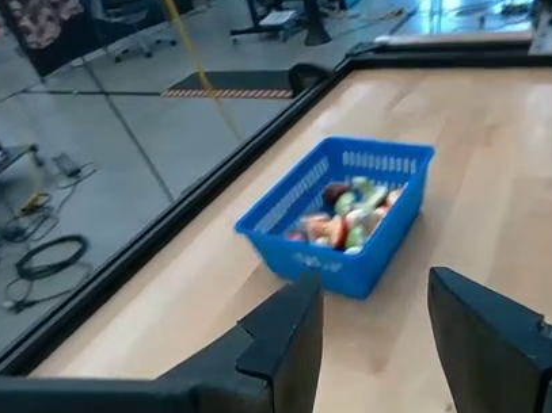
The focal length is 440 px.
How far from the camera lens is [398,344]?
0.936 ft

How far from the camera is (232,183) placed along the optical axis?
525mm

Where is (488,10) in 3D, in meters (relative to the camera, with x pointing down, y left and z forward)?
(-1.563, -1.682, 3.306)

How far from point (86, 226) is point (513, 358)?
2.39 m

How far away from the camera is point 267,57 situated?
148.75 inches

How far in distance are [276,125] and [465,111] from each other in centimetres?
24.7

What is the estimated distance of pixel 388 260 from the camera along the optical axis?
1.139 ft

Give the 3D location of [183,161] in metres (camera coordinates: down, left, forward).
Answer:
(-0.250, 0.506, 2.567)

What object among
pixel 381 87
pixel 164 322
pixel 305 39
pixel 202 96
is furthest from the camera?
pixel 305 39

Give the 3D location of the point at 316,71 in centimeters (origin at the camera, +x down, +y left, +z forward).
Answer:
(-21.4, -6.6, 69.7)

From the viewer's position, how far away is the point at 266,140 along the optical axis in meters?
0.58

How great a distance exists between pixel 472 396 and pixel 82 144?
3444 mm

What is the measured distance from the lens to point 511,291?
294 millimetres

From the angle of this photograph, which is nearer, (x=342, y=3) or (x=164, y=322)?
(x=164, y=322)

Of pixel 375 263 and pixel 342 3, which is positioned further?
pixel 342 3

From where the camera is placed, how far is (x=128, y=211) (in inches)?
89.65

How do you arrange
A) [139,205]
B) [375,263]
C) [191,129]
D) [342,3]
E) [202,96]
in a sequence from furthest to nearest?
[342,3] > [202,96] > [191,129] > [139,205] > [375,263]

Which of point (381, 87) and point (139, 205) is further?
point (139, 205)

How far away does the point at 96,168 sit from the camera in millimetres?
2803

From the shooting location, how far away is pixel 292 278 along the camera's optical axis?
1.182 feet

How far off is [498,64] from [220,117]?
8.165 ft

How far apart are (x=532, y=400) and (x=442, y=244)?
0.31m

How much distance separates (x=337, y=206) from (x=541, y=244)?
17.4 centimetres
